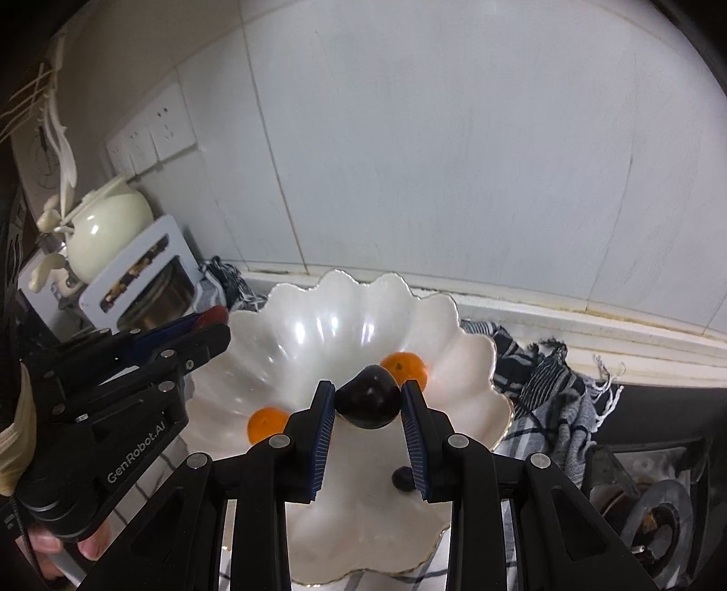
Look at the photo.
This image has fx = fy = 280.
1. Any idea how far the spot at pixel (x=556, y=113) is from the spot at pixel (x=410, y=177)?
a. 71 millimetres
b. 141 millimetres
b
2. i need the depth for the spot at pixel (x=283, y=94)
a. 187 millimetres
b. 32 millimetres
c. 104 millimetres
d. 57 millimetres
a
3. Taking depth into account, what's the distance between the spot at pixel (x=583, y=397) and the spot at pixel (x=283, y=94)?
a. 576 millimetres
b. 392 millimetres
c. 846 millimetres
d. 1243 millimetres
b
